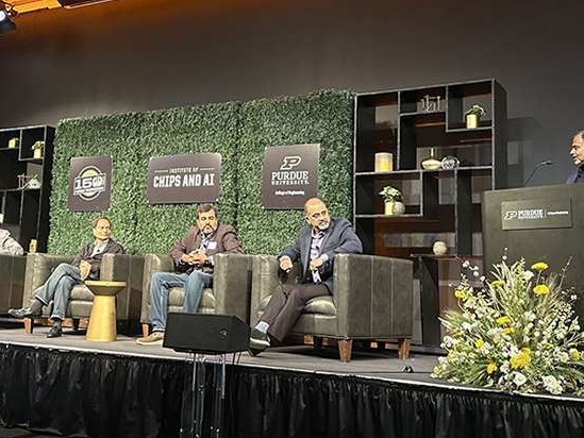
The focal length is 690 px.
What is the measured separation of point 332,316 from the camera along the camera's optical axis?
169 inches

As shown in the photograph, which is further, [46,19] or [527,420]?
[46,19]

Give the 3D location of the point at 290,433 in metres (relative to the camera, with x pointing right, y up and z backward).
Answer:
(-0.01, -1.02, -3.31)

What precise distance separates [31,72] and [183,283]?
4.22 meters

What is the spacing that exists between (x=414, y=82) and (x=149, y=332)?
305 cm

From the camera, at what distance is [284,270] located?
480 centimetres

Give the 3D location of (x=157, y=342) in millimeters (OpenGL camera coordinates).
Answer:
(-967, -893, -4944)

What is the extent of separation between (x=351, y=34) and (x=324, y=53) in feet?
0.96

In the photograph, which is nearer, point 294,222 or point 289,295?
point 289,295

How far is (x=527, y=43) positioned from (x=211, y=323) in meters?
3.79

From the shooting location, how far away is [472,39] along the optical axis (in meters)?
5.78

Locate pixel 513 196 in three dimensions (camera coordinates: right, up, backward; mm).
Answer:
(1041, 108, -3315)

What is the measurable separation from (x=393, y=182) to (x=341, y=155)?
0.50 m

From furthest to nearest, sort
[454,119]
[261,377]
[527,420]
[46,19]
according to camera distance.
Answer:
[46,19], [454,119], [261,377], [527,420]

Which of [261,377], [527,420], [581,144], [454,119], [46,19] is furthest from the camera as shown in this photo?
[46,19]

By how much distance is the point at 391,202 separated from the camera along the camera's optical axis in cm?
554

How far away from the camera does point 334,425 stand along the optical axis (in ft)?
10.6

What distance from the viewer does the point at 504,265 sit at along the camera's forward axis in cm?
315

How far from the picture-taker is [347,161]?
578cm

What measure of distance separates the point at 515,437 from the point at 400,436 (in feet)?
1.64

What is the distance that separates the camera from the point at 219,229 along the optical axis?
18.6 feet

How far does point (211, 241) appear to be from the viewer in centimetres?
558
